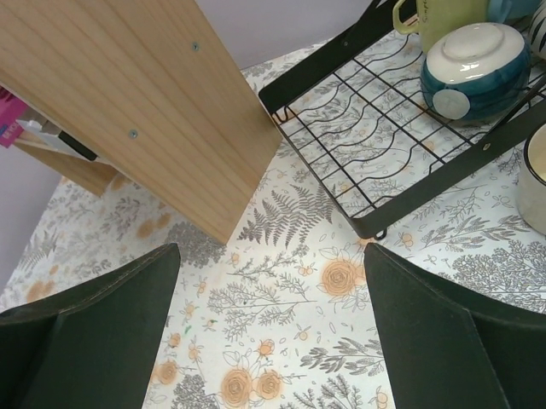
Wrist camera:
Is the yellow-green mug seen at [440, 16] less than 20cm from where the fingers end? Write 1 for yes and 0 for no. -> 0
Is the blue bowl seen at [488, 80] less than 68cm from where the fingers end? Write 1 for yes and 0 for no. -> 1
